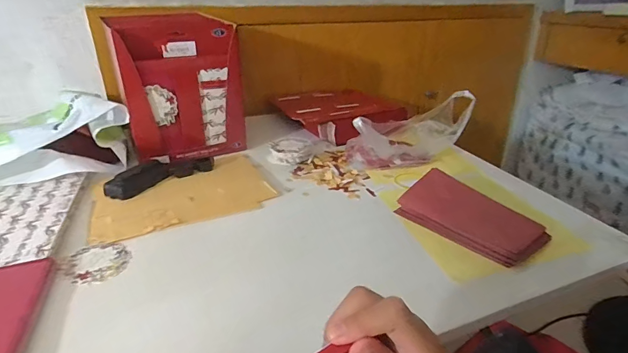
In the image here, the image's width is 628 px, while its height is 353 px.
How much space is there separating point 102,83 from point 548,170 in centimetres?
140.8

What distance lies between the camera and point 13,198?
58.3cm

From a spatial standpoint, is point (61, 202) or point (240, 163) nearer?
point (61, 202)

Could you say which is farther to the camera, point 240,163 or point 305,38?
point 305,38

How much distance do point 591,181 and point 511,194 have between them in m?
0.86

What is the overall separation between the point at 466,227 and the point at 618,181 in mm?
1009

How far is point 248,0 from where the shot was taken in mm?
901

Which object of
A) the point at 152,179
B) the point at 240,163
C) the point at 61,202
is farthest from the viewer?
the point at 240,163

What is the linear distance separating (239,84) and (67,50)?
1.284ft

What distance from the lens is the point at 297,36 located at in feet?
3.30

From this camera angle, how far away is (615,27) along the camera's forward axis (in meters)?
1.09

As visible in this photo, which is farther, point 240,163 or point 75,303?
point 240,163

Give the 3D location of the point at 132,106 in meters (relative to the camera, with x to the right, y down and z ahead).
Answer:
(-0.305, -0.117, 0.648)

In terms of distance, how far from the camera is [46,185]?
0.62 meters

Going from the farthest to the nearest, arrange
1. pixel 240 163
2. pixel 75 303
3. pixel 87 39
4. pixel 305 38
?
pixel 305 38 > pixel 87 39 > pixel 240 163 > pixel 75 303

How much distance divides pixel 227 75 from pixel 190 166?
180 millimetres

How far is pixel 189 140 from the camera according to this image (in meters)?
0.72

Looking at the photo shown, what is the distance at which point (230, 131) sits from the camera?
0.75 m

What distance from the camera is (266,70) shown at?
1003 mm

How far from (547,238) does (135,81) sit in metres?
0.66

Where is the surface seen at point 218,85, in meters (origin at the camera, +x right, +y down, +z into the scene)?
(-0.175, -0.168, 0.705)

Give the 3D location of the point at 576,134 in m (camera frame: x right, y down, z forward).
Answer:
(0.873, -0.141, 1.242)

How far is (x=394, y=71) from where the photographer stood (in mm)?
1189
